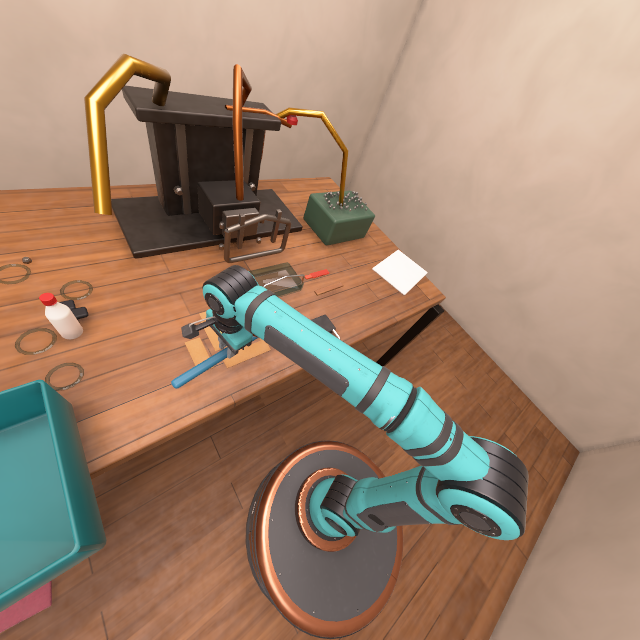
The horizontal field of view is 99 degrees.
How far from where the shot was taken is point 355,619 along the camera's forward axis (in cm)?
90.0

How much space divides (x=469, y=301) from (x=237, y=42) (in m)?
2.549

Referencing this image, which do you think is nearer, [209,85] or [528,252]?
[209,85]

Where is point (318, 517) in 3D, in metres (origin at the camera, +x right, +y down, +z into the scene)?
(-0.005, 0.665, 0.922)

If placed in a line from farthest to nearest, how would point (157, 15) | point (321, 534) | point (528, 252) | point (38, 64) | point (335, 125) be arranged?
1. point (335, 125)
2. point (528, 252)
3. point (157, 15)
4. point (38, 64)
5. point (321, 534)

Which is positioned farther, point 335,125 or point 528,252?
point 335,125

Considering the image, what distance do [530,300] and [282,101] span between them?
2436mm

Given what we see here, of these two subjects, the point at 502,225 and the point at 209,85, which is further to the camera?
the point at 502,225

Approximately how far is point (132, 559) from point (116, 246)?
4.168 ft

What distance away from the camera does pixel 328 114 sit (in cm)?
236.6

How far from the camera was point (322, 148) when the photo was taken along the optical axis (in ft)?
8.535

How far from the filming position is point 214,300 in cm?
49.1

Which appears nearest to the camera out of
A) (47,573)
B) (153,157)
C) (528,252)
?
(47,573)

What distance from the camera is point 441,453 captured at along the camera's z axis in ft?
1.340

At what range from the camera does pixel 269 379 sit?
3.042 ft

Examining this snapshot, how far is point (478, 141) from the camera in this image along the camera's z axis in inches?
81.39

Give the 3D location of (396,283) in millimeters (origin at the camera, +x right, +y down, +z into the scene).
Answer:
(398, -190, 1427)

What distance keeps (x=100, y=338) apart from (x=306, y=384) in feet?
3.907

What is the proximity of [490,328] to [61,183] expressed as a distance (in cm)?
335.0

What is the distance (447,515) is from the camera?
1.591 feet

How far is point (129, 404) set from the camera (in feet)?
2.501

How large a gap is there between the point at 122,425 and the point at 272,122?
1.178 m

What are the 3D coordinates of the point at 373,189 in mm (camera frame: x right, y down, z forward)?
(575, -1403, 2944)
